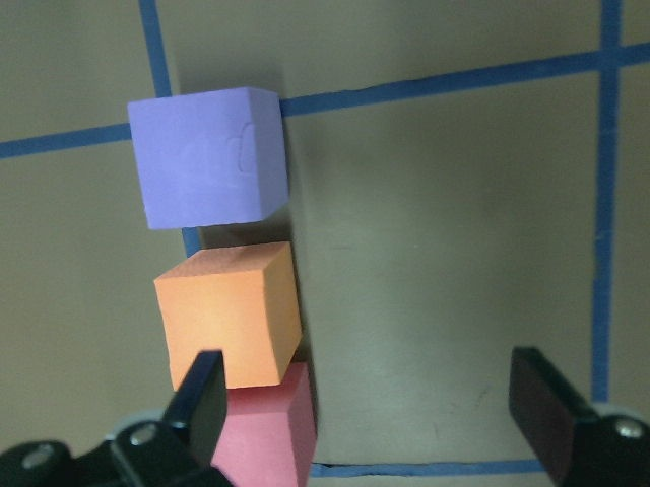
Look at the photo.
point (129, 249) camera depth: 11.5 inches
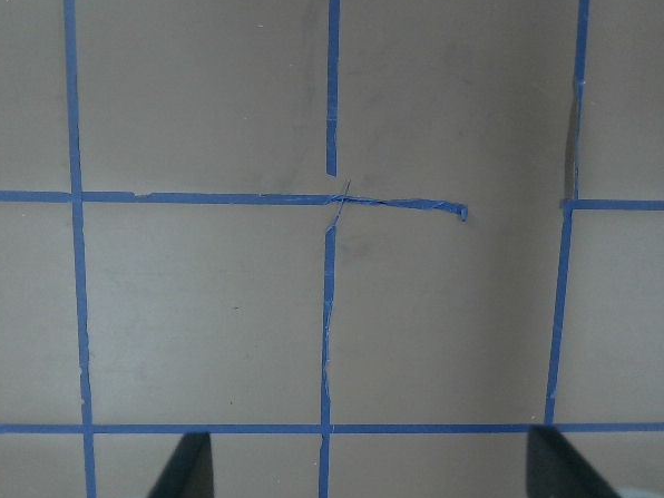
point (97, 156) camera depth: 19.3 inches
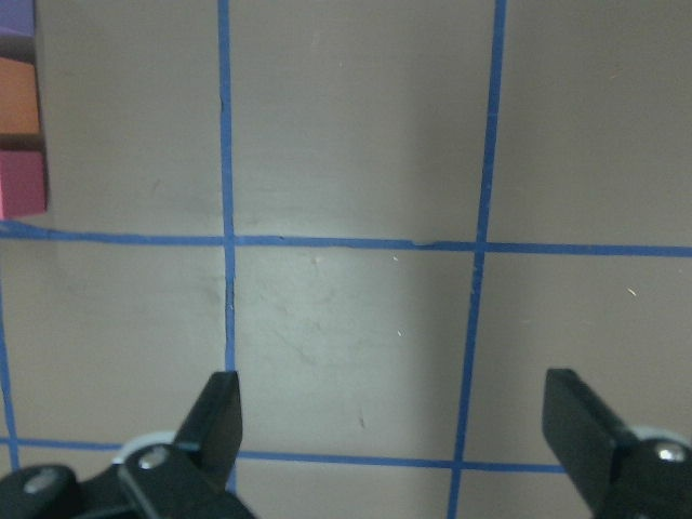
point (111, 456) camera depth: 21.5 inches
